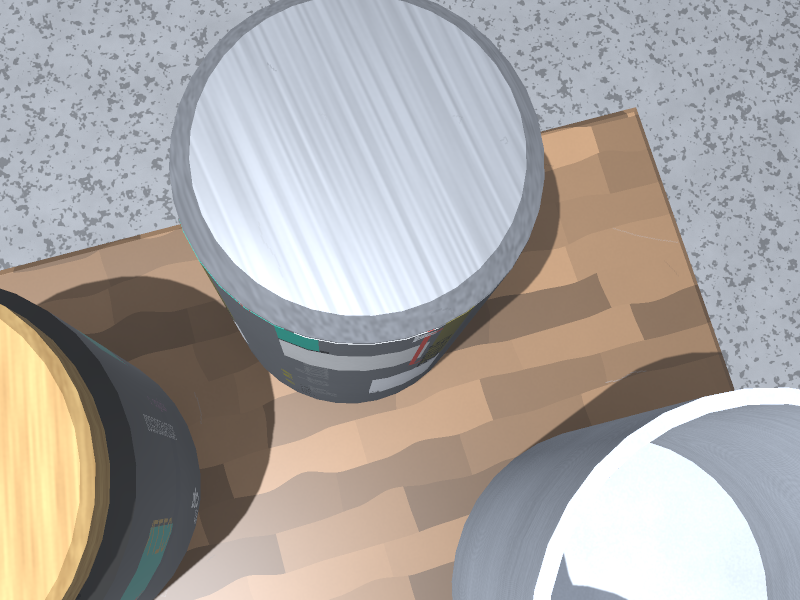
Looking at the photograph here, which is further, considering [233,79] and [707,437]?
[707,437]

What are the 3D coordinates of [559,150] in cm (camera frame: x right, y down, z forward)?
(4.9, -4.6, 30.1)

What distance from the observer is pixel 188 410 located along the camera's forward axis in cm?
27.9

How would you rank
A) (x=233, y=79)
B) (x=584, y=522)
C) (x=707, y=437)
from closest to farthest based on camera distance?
(x=233, y=79)
(x=707, y=437)
(x=584, y=522)

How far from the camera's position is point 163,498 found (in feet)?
0.69

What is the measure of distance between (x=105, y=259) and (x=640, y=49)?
114.2 centimetres

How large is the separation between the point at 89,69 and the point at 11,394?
1.18 metres

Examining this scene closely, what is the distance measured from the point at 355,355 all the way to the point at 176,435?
8.0 cm

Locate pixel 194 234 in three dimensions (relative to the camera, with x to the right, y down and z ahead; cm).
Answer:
(-3.5, -1.1, 16.7)

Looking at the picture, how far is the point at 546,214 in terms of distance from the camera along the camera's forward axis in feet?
0.97

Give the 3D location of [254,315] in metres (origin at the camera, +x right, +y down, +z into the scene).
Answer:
(-0.025, 0.003, 0.169)

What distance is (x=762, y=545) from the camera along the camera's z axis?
275mm

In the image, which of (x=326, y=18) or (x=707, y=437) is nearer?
(x=326, y=18)

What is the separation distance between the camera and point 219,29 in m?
1.27

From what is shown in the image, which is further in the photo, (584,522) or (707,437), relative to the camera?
(584,522)

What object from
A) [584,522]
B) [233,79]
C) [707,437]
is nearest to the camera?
[233,79]

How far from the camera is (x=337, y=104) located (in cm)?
17.0

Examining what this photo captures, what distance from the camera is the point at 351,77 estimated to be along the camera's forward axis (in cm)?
17.1

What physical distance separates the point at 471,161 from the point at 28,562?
0.324 feet

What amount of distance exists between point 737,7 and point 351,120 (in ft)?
4.26

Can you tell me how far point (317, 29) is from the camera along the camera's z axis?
0.17 metres

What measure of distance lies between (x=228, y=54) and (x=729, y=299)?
3.823 feet

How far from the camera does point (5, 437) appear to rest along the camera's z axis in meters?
0.16
